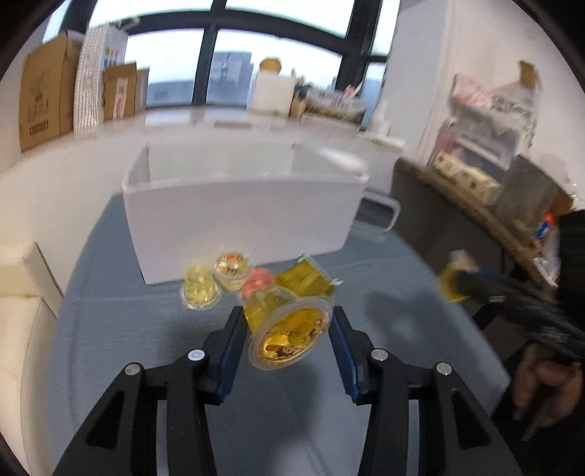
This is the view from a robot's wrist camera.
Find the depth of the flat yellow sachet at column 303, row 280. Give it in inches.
I'd say 9.9in.
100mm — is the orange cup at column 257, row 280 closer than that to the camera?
No.
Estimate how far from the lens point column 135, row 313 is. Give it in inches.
Maybe 7.5in.
